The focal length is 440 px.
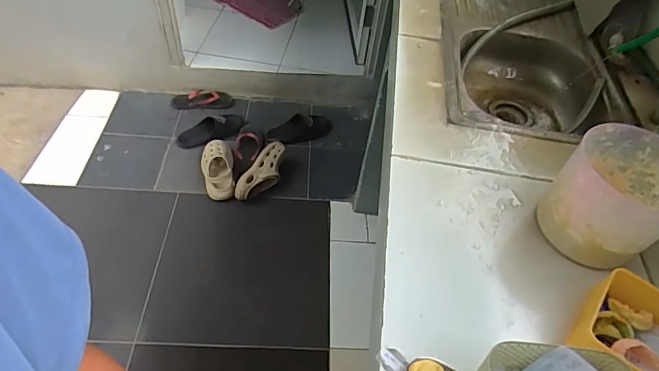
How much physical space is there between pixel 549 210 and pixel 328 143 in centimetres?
140.6

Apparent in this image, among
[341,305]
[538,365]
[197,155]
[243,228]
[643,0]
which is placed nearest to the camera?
[538,365]

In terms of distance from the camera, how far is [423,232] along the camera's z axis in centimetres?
69.8

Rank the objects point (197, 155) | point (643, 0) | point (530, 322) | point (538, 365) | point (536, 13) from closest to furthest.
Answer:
point (538, 365) < point (530, 322) < point (643, 0) < point (536, 13) < point (197, 155)

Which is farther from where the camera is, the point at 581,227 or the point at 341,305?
the point at 341,305

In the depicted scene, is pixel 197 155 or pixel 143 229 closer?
pixel 143 229

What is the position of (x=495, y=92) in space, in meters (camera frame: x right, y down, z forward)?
(0.431, -0.240, 1.138)

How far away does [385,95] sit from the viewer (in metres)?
1.276

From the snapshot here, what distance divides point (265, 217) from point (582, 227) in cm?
123.6

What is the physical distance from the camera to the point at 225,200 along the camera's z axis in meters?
1.705

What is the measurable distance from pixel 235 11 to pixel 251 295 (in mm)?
1607

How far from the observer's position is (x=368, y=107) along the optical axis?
83.22 inches

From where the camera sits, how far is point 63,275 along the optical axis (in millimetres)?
304

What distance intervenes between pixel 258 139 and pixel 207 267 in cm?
58.9

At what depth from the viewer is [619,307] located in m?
0.578

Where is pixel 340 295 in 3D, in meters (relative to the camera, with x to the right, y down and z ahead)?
(0.038, 0.381, 1.517)

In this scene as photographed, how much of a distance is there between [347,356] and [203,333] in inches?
20.14

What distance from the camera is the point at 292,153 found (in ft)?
6.237

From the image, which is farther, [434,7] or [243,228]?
[243,228]

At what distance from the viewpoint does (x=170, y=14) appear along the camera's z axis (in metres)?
1.923

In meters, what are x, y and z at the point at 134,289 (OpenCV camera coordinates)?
(-0.727, 0.388, 1.635)

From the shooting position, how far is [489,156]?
79.7cm

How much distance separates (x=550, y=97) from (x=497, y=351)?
840 millimetres
